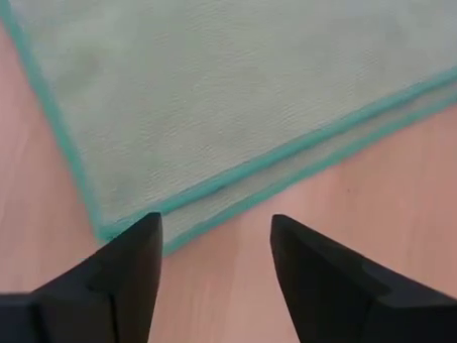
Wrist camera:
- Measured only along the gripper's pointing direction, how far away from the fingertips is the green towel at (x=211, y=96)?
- 9.3 cm.
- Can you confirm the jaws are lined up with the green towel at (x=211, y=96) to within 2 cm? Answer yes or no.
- no
